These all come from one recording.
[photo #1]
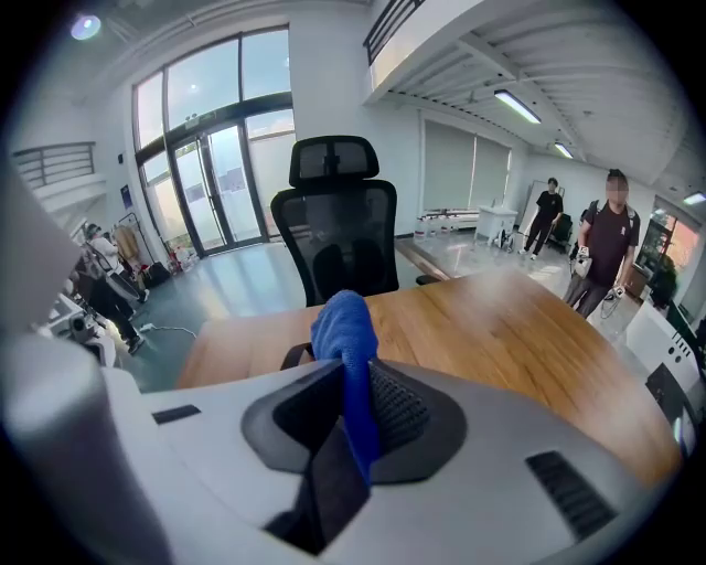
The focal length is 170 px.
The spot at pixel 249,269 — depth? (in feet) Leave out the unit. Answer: 9
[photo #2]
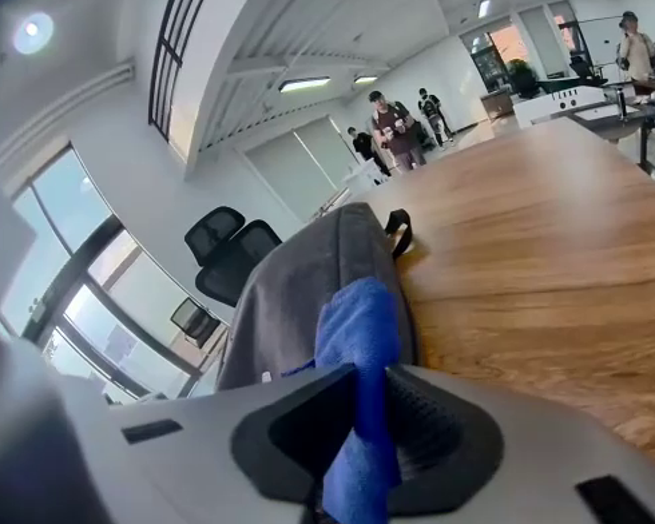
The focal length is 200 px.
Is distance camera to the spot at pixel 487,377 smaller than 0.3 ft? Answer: No
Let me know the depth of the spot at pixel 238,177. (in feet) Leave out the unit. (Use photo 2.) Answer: 12
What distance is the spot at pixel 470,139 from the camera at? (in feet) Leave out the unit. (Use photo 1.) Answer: 9
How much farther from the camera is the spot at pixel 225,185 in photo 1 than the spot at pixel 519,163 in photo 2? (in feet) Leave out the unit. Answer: 7
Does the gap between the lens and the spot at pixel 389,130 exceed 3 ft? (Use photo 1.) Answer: Yes
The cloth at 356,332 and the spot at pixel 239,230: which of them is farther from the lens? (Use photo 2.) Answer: spot at pixel 239,230
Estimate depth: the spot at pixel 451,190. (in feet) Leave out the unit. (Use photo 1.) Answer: 11
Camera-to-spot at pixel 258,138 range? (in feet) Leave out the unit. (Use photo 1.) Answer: 7
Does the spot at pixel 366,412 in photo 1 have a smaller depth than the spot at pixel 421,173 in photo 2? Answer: Yes
